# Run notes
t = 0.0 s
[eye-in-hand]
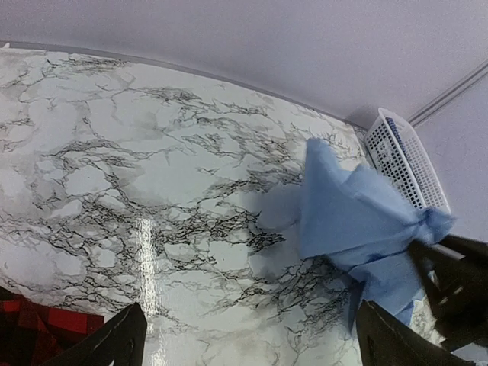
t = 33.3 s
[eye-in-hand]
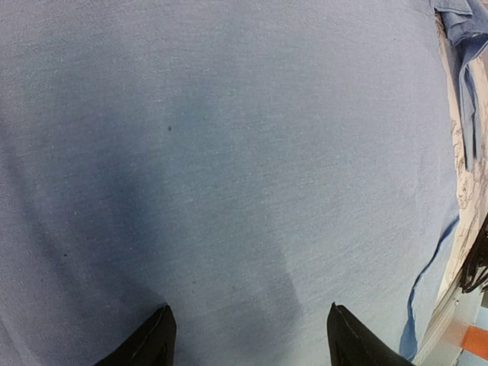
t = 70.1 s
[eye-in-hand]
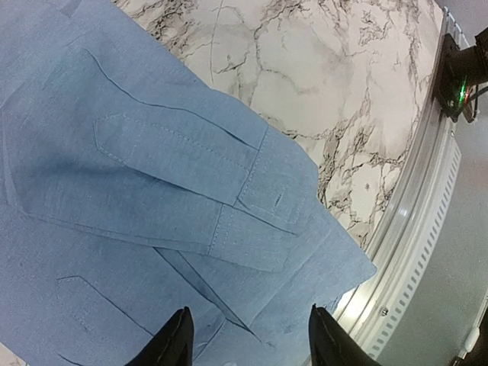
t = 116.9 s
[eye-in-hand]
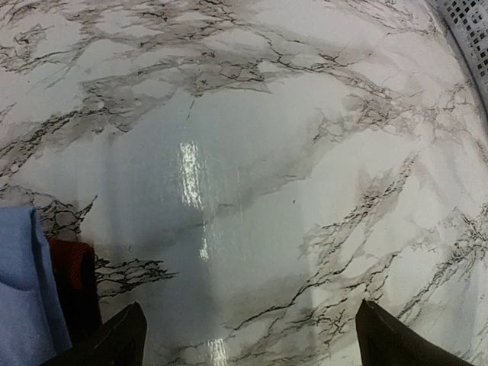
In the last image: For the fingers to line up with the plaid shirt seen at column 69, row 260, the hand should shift 8.4cm to the left.
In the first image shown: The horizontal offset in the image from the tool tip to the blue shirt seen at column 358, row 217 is 10.9cm to the right.
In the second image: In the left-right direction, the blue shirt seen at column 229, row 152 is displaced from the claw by 0.8cm to the left.
